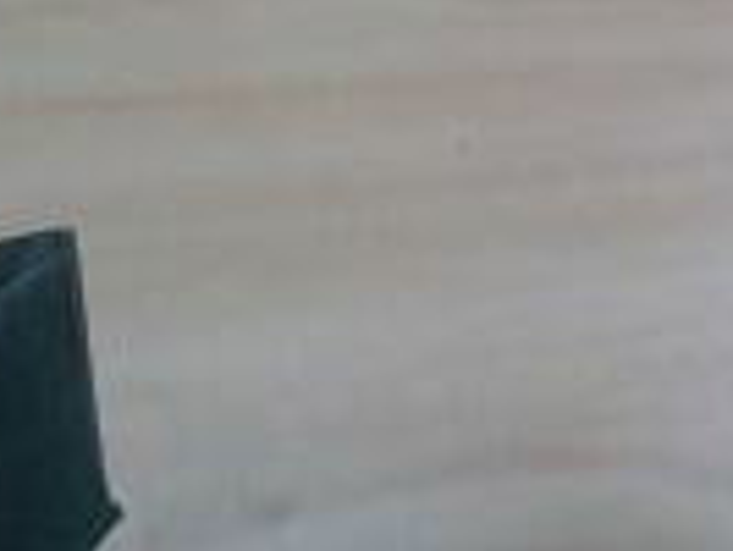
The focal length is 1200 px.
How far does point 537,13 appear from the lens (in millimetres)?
218

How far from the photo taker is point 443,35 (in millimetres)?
213

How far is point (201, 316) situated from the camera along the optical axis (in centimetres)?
17.7

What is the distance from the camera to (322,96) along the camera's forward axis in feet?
0.668

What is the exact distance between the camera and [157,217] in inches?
7.38

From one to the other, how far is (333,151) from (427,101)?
0.019 meters

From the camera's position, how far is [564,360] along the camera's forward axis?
0.173 m

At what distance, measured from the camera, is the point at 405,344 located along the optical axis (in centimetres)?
17.4

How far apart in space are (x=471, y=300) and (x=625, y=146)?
4.3 centimetres

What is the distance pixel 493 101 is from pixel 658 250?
0.132ft

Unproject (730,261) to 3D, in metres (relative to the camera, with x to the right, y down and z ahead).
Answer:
(0.058, -0.002, 0.184)

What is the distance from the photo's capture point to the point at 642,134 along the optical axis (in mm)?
200

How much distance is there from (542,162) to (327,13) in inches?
1.96

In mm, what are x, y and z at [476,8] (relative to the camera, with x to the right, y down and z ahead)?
(21, -49, 218)

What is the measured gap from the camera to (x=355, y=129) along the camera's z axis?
0.653 ft

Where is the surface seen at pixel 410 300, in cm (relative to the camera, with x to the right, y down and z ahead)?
(0.7, 0.4, 17.9)
